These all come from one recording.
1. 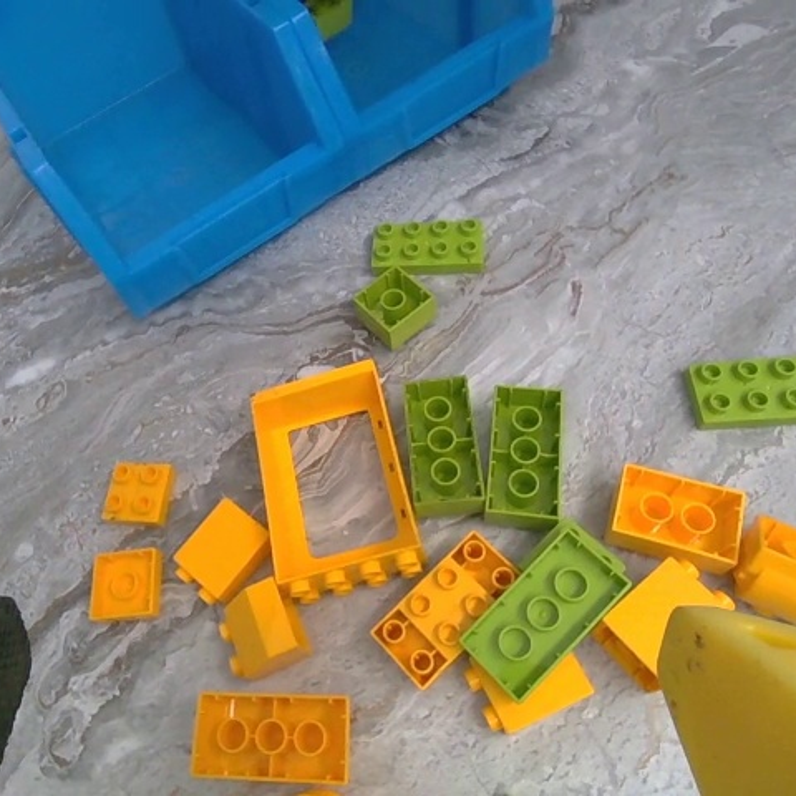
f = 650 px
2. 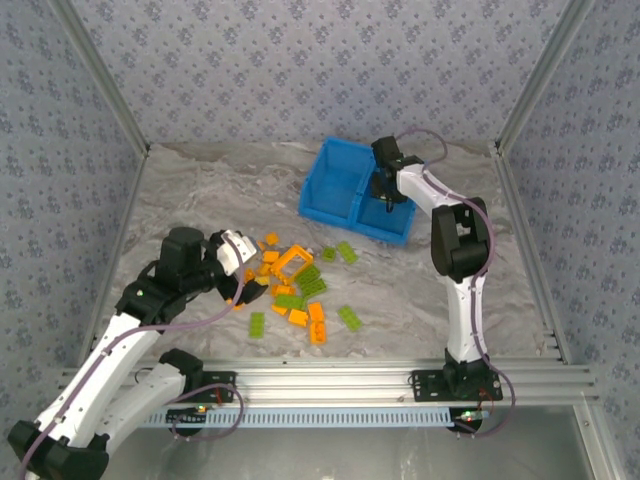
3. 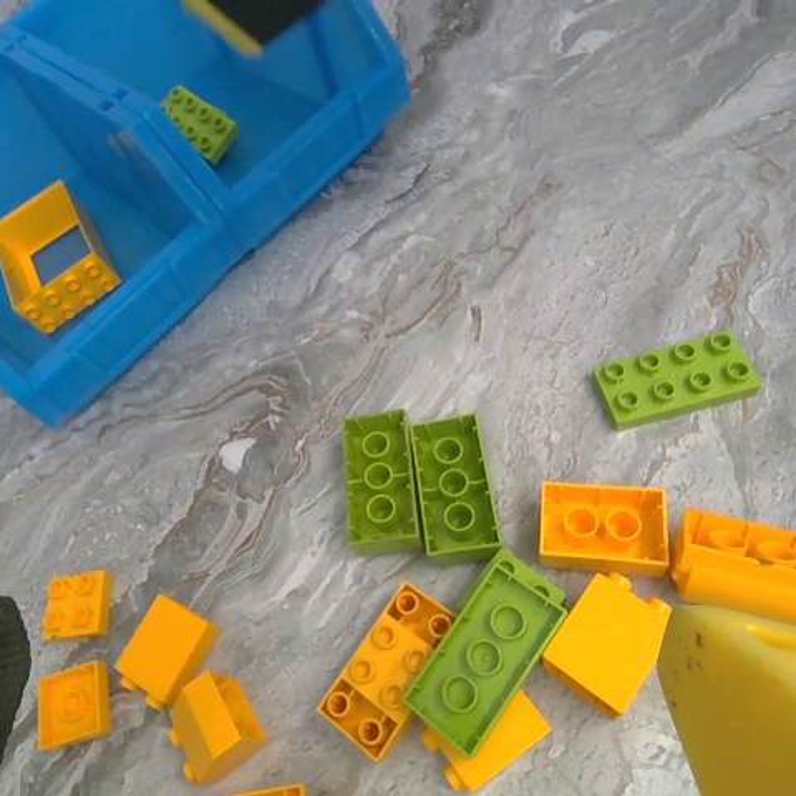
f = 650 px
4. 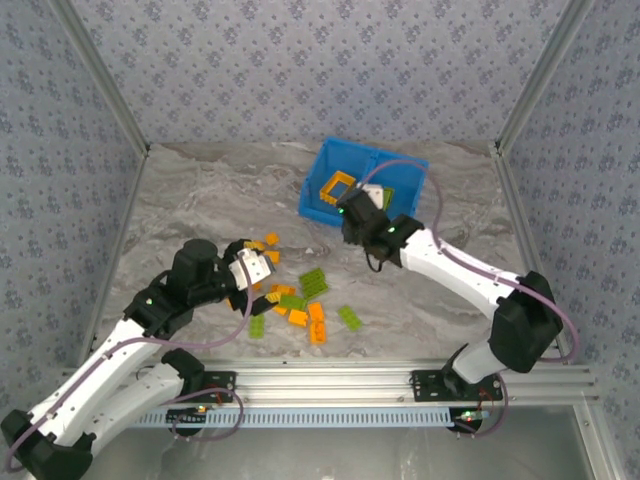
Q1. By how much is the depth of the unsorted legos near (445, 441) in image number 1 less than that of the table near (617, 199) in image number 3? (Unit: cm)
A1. 5.3 cm

